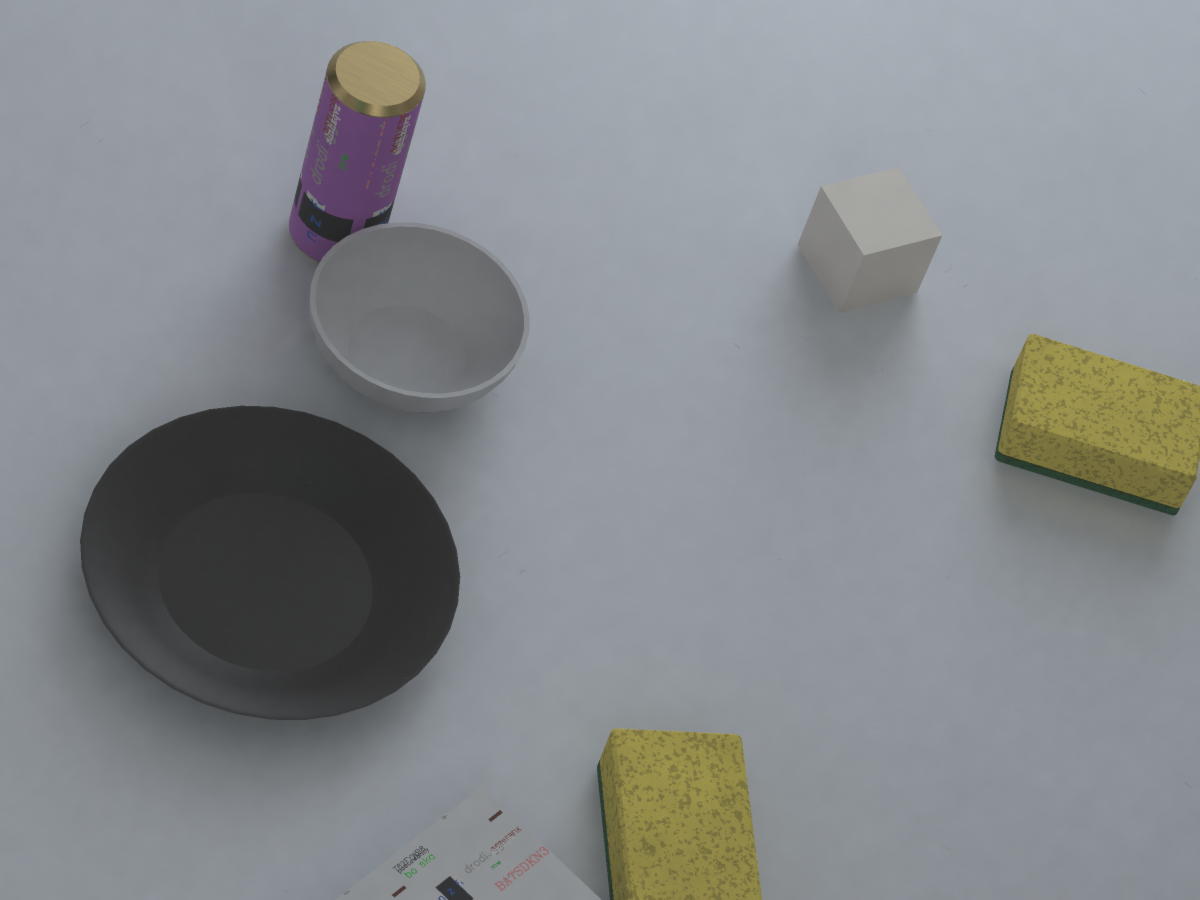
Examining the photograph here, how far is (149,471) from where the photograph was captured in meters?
2.168

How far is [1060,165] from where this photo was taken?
2467 mm

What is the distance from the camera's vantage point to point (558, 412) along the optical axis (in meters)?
2.273

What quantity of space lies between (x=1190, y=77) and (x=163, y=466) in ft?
2.377

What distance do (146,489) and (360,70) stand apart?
0.817ft

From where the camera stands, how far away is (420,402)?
2.208 meters

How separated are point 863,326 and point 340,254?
0.307 metres

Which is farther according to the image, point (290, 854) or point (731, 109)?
point (731, 109)

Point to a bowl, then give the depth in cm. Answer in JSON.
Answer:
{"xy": [417, 316], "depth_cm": 228.6}

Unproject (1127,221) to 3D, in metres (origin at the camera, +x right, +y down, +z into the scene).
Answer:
(0.308, -0.134, 2.451)

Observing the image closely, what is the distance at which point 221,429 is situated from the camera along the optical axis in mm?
2191

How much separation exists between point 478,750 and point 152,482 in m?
0.220

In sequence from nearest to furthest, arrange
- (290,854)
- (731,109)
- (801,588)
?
(290,854) < (801,588) < (731,109)

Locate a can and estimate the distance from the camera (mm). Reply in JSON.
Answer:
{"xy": [356, 145], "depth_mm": 2216}

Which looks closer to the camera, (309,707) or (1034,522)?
(309,707)

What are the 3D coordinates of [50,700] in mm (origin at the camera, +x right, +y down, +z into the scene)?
(-274, 125, 2091)

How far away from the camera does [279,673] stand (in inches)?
83.67

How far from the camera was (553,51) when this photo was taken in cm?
243.2

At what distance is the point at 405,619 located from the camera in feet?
7.064
